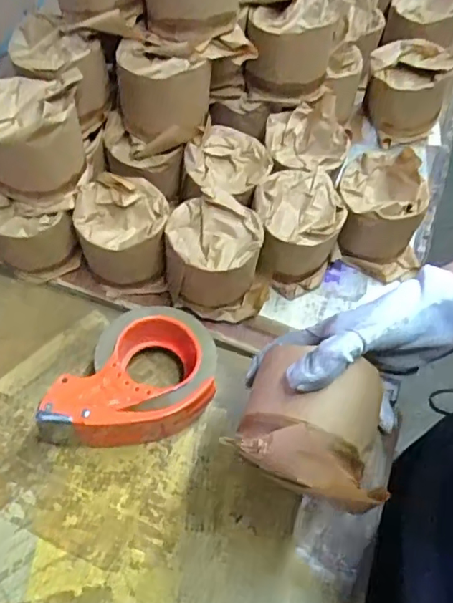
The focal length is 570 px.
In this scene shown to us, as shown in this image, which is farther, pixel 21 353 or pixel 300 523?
pixel 21 353

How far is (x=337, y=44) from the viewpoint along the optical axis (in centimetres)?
68.7

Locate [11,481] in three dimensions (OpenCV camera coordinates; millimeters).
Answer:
(-194, 163, 506)

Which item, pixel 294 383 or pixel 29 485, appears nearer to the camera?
pixel 294 383

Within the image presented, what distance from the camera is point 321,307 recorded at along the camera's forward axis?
2.060 ft

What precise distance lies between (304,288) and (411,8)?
0.447 metres

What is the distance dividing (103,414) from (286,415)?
17.8 cm

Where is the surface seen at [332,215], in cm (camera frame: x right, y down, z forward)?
(10.8, -8.9, 59.2)

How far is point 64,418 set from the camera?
1.571ft

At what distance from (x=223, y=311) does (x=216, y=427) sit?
12.5cm

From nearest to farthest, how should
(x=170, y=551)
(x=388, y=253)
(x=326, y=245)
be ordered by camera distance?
(x=170, y=551)
(x=326, y=245)
(x=388, y=253)

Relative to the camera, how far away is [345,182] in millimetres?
617

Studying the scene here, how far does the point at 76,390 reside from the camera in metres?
0.494

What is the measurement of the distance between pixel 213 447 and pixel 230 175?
11.69 inches

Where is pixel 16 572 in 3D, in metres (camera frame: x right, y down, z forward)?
(-0.176, 0.228, 0.472)

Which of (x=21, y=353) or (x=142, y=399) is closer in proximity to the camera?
(x=142, y=399)

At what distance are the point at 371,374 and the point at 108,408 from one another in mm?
224

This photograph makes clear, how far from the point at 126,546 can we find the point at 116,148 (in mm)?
406

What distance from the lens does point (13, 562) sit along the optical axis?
1.562 feet

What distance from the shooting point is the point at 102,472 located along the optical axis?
1.693ft

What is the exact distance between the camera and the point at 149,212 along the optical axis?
588 mm

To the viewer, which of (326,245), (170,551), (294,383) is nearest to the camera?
(294,383)

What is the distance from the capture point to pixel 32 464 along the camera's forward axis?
0.516m
